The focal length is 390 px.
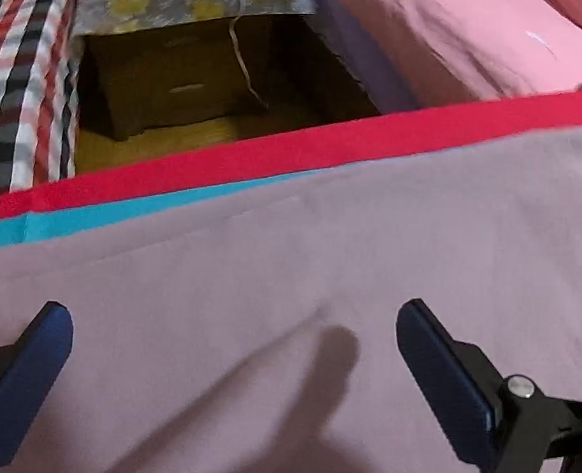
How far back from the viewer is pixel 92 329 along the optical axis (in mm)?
119

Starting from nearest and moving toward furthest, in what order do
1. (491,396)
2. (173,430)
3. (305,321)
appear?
(491,396) < (173,430) < (305,321)

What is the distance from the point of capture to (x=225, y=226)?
14.9 centimetres

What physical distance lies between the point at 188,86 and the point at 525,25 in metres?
0.799

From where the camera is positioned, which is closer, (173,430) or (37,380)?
(37,380)

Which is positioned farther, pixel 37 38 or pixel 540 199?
pixel 37 38

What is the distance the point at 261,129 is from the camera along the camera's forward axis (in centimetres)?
102.9

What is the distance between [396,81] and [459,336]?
63.3 centimetres

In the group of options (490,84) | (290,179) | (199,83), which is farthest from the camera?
(199,83)

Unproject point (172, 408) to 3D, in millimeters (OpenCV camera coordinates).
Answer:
(-35, 54, 110)

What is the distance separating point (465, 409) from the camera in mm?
76

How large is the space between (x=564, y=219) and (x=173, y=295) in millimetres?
193

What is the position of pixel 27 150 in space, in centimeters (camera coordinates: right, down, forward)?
(-34.4, -10.8, 42.3)

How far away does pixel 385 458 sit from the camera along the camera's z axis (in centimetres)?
11.0

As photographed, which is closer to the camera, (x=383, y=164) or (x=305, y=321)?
(x=305, y=321)

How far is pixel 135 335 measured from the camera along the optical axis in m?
0.121

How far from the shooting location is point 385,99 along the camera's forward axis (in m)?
0.720

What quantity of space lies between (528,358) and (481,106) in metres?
0.156

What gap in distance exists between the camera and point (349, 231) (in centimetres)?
15.5

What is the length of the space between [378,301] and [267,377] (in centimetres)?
4.8

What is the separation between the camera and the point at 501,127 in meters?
0.209

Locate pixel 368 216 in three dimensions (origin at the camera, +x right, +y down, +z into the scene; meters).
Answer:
(0.032, -0.008, 0.160)

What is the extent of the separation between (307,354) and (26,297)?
0.104m
